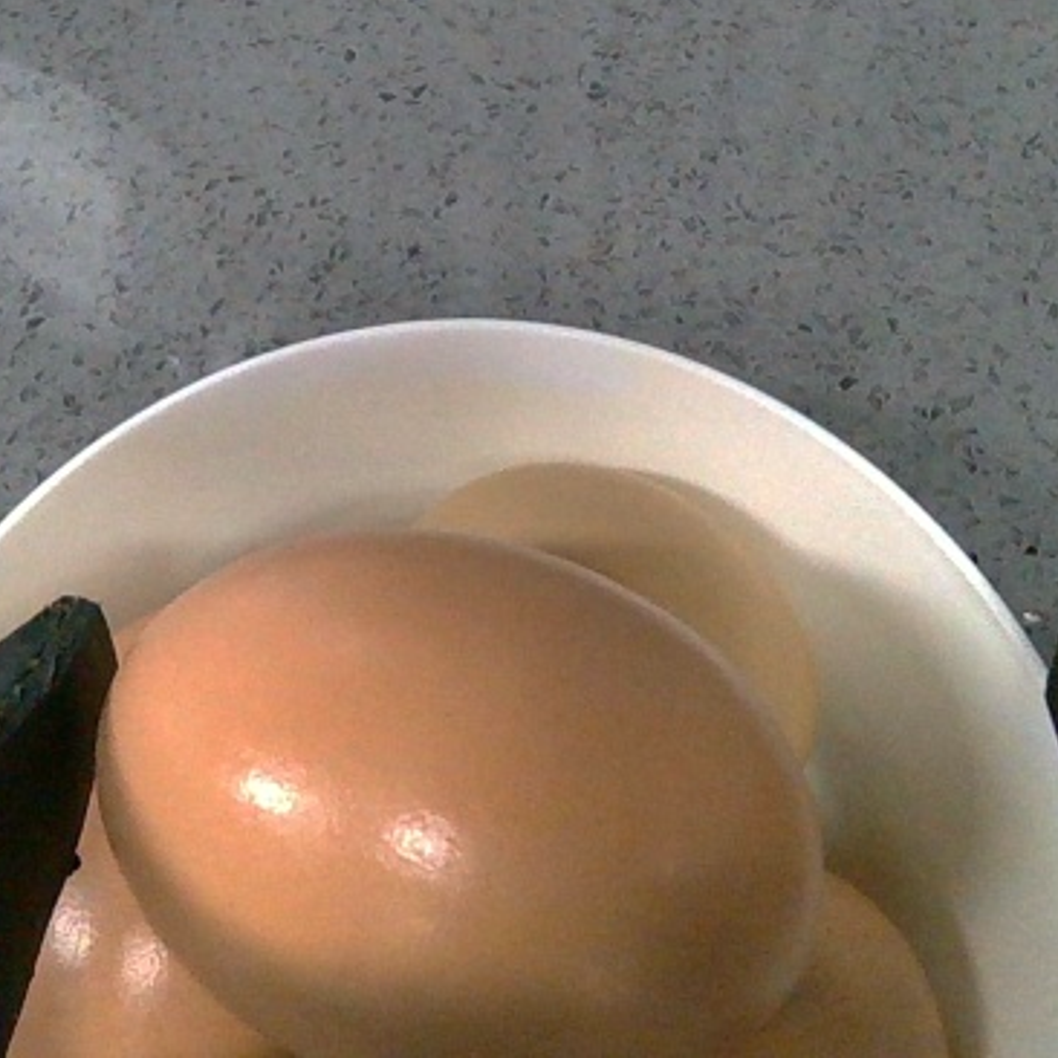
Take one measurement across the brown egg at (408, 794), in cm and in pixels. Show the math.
True span ≈ 5.5 cm
Edges: (102, 794), (805, 794)
Span in the image = 805 − 102 = 703 px
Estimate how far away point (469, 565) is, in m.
0.09
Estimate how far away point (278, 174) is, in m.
0.22
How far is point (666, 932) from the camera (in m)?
0.08
